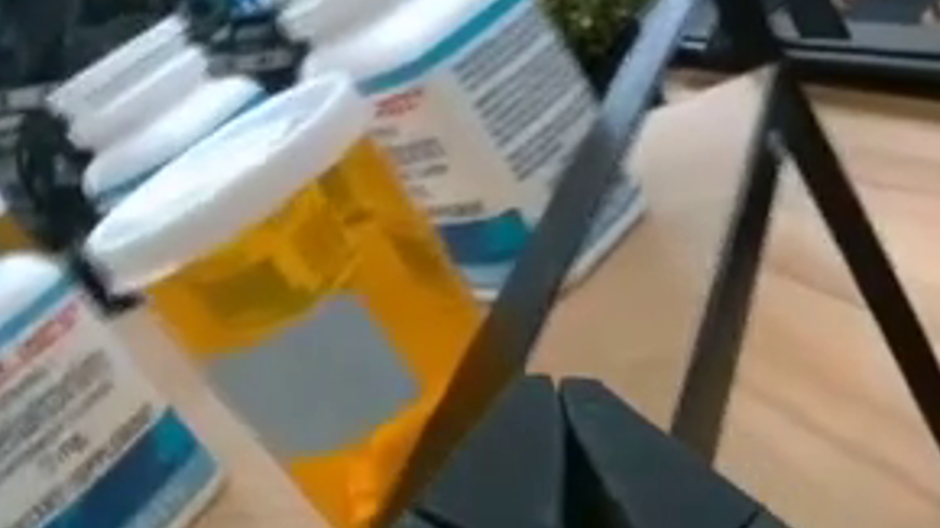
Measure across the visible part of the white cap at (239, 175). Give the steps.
True size ~ 4.4 cm
Endpoints: (102, 270), (355, 95)
Size in the image = sqrt((355 - 102)**2 + (270 - 95)**2) = 308 px
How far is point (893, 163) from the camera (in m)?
0.48
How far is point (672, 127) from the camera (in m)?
0.25
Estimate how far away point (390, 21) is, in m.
0.19
